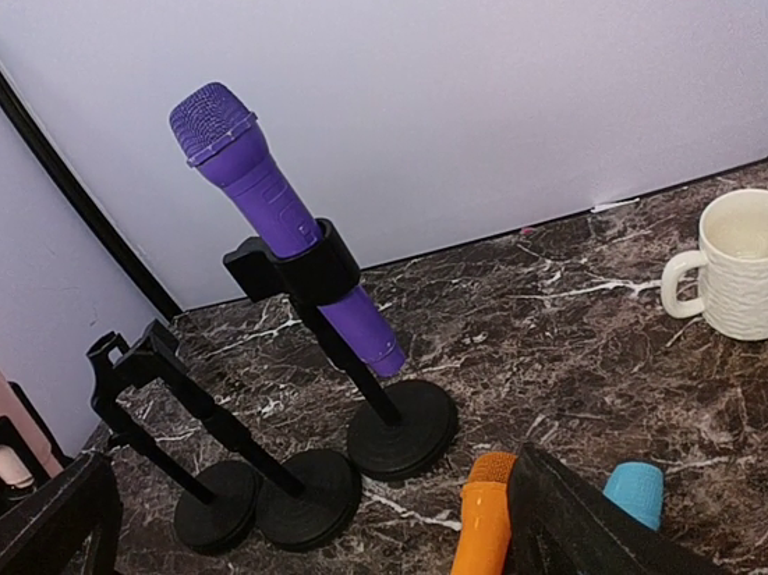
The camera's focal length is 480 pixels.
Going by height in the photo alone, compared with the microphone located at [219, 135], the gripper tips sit lower.
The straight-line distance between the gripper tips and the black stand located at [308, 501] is 0.343 m.
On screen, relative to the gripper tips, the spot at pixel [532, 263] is higher.
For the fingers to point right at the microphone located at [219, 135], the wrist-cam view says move up.
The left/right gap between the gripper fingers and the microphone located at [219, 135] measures 0.052 m left.
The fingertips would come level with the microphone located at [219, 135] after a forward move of 0.190 m.
